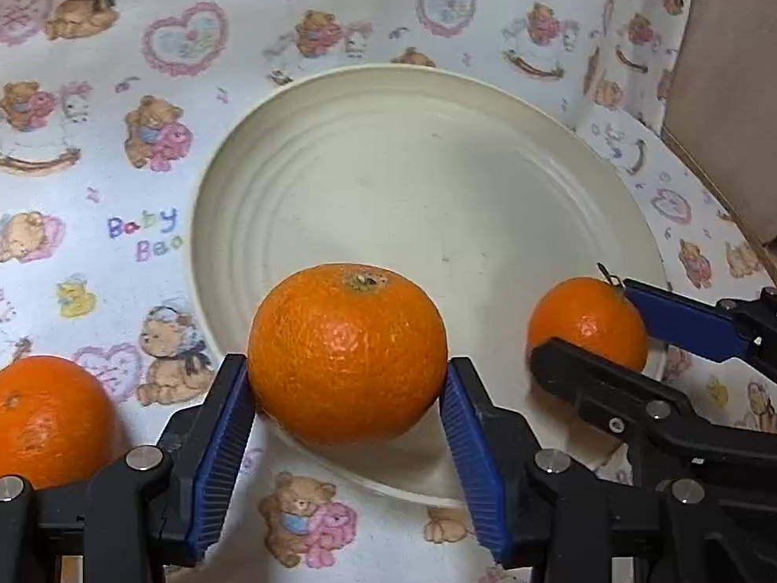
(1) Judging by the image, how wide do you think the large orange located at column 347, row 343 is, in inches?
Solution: 1.8 in.
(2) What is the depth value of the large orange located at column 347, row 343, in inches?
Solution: 3.8 in.
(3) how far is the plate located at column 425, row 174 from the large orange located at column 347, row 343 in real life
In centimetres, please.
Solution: 13.1 cm.
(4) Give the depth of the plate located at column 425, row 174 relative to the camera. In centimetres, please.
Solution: 21.2 cm.
